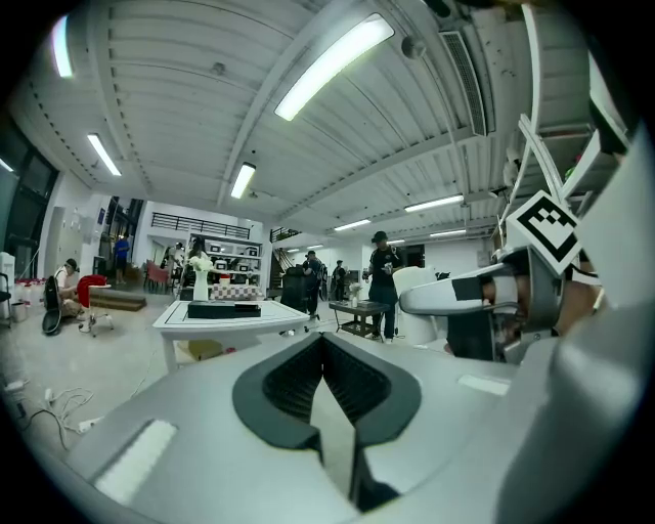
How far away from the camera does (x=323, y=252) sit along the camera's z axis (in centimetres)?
623.9

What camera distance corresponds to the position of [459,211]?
3.580 metres

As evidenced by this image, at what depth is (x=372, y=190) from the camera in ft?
10.445

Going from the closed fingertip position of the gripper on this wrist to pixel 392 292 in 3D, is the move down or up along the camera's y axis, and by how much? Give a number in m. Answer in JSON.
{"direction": "down", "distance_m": 0.438}

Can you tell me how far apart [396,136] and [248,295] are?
11.159 feet

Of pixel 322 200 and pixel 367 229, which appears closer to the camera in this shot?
pixel 322 200

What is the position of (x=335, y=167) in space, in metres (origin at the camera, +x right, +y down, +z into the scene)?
(0.202, -1.657, 2.517)

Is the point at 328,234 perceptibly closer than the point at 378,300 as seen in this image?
No

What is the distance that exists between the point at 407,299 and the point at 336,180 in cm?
322.9

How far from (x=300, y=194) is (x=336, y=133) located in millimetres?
1899

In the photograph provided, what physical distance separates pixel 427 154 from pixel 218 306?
9.425ft

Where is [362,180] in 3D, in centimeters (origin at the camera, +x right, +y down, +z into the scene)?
(71.1, -145.0, 259.6)

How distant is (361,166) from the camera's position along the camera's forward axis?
242.8 centimetres

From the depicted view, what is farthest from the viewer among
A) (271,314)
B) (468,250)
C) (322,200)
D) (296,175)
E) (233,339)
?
(468,250)

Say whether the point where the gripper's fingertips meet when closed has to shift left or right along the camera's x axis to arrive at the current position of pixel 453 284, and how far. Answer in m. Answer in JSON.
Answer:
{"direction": "right", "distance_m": 0.106}

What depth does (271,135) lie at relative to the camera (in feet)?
5.858

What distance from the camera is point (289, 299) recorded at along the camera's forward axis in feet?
8.835

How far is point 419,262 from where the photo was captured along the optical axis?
18.204ft

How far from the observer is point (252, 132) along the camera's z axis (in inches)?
66.20

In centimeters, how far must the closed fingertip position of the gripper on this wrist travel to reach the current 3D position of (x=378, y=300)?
237.5

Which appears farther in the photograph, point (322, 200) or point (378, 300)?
point (322, 200)

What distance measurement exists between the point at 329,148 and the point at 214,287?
9.277ft

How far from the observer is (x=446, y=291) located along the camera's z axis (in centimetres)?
11.4

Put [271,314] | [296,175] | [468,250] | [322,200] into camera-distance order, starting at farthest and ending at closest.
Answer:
[468,250] > [322,200] > [296,175] > [271,314]

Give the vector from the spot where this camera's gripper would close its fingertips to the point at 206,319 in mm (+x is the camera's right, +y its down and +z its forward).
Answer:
(-594, 247, 523)

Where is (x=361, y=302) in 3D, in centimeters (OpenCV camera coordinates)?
(52.7, 59.5, 206.9)

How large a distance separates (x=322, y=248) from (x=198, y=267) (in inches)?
217.09
